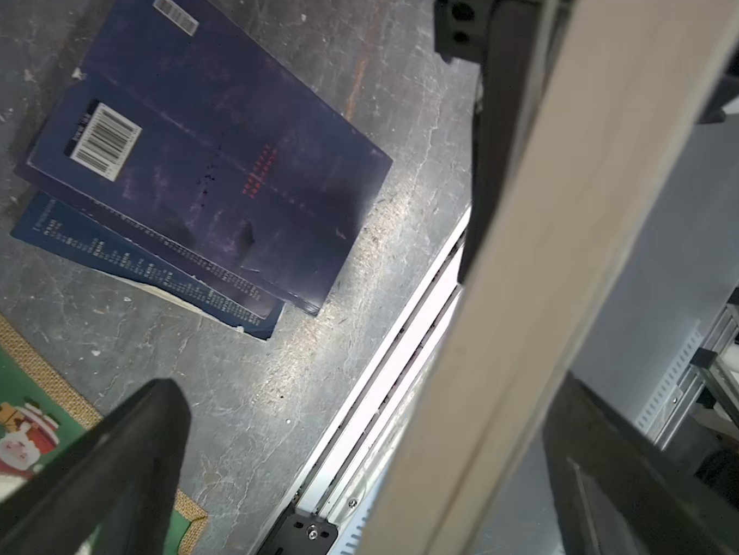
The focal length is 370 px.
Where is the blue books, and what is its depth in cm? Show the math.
Pixel: (206, 173)
Opposite edges: (146, 284), (264, 49)
Span in the image = sqrt((264 - 146)**2 + (284 - 49)**2) = 263 px
Actual span ~ 21.9 cm
Depth = focal length * actual span / span in the image = 370 * 21.9 / 263 = 30.8 cm
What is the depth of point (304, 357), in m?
0.34
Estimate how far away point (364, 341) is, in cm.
36.6
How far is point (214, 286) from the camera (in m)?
0.31
